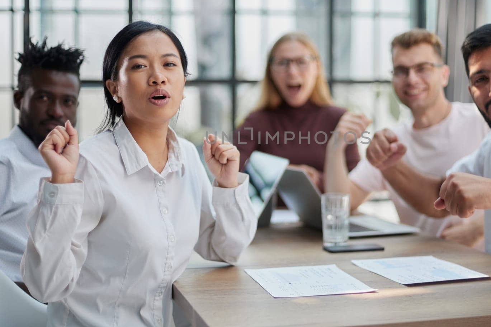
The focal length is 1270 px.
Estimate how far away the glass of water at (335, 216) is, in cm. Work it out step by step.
Opposite edges: (334, 193), (334, 245)
Real span ≈ 13.3 cm
Apparent span = 245 − 193 = 52 px
Distance = focal length × real span / apparent span = 1270 × 13.3 / 52 = 324.8 cm
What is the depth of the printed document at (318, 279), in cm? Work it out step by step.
Opposite edges: (245, 269), (376, 290)
Real span ≈ 29.7 cm
Apparent span = √((376 − 245)² + (290 − 269)²) = 133 px
Distance = focal length × real span / apparent span = 1270 × 29.7 / 133 = 283.6 cm
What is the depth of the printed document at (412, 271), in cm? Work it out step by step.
Opposite edges: (352, 261), (489, 277)
Real span ≈ 32.0 cm
Apparent span = √((489 − 352)² + (277 − 261)²) = 138 px
Distance = focal length × real span / apparent span = 1270 × 32.0 / 138 = 294.5 cm
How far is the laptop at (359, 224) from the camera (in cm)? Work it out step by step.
Opposite edges: (287, 167), (417, 233)
Real span ≈ 39.0 cm
Apparent span = √((417 − 287)² + (233 − 167)²) = 146 px
Distance = focal length × real span / apparent span = 1270 × 39.0 / 146 = 339.2 cm
